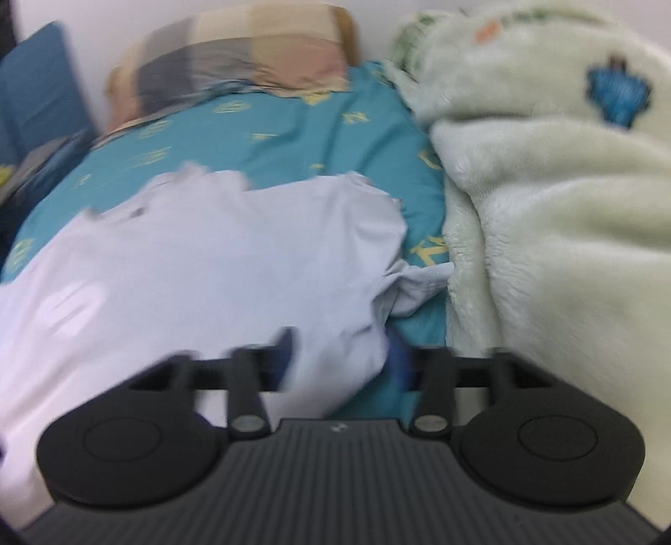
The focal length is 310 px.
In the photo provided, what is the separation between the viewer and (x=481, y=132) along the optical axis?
188 mm

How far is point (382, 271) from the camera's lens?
0.786ft

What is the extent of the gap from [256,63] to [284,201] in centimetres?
61.0

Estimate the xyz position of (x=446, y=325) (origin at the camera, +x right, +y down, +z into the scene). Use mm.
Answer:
(80, 50, 226)

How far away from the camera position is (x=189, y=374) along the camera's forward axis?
76 millimetres

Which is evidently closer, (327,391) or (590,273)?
(590,273)

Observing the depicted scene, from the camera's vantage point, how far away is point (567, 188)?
104 millimetres

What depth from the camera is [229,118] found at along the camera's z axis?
1.829ft

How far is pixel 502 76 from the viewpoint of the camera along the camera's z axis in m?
0.181

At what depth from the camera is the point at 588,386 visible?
0.068 meters

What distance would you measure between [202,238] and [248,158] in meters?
0.197

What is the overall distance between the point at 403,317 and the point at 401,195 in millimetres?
162

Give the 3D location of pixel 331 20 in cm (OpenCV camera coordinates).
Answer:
(-2.9, -71.1, 72.5)

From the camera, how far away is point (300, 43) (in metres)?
0.673

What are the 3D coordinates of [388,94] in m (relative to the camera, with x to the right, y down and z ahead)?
(0.096, -0.335, 0.564)

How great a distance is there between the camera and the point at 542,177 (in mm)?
129

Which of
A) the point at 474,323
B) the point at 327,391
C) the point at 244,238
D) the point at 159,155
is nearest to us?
the point at 474,323

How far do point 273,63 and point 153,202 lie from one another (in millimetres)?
553

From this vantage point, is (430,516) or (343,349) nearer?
(430,516)

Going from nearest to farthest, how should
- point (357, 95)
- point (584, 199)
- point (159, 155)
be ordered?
point (584, 199), point (159, 155), point (357, 95)

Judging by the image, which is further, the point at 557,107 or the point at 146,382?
the point at 557,107

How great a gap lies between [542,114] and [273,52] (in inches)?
29.58

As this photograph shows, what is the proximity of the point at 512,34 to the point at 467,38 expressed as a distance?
2.93 inches
